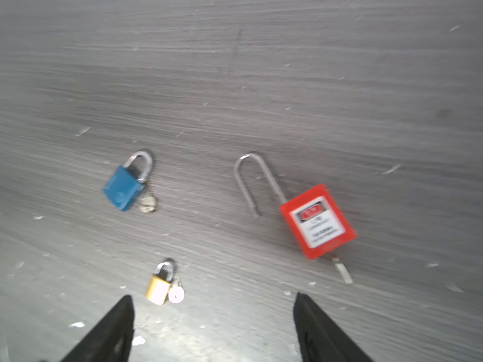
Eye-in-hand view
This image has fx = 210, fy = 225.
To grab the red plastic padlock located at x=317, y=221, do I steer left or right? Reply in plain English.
The side of the gripper that the red plastic padlock located at x=317, y=221 is on is the right.
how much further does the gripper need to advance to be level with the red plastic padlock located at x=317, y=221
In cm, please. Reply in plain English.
Counting only the direction the gripper points, the red plastic padlock located at x=317, y=221 is ahead of the jaw tips by 7.3 centimeters.
